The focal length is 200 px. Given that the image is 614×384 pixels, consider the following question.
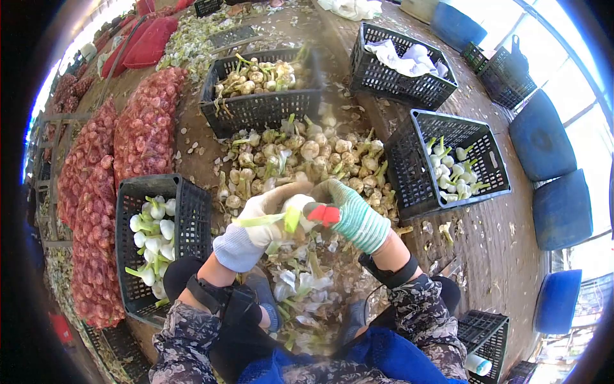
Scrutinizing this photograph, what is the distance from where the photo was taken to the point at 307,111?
27.03 inches

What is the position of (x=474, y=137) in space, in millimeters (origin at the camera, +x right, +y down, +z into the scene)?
(650, -254, 643)

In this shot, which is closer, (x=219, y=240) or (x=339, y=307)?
(x=219, y=240)

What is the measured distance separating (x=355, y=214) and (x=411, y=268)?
0.116 meters

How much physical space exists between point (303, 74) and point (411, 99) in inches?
19.46

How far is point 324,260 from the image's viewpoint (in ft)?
2.177

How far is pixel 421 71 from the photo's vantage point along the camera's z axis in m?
0.554

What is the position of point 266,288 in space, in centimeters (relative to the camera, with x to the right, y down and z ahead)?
(-18.2, 29.3, 55.6)

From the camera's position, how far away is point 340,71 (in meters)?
0.933

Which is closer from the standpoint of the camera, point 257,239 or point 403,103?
point 257,239

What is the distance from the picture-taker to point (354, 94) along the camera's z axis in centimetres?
87.9

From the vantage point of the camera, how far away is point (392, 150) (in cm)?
65.1

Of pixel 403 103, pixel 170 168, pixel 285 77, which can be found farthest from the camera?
pixel 403 103

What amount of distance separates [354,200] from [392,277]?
0.127 metres

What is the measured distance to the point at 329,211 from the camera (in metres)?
0.243

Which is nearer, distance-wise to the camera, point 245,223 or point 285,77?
point 245,223

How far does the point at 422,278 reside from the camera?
0.821 ft

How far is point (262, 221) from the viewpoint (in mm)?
204

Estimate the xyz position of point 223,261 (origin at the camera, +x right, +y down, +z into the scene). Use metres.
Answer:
(-0.135, 0.086, 0.227)

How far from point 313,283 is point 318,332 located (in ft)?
0.587

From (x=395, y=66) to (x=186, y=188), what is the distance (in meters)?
0.743

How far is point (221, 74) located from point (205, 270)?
31.75 inches

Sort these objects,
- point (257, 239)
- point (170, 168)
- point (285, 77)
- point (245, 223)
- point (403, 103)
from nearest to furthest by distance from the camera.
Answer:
point (245, 223), point (257, 239), point (285, 77), point (170, 168), point (403, 103)
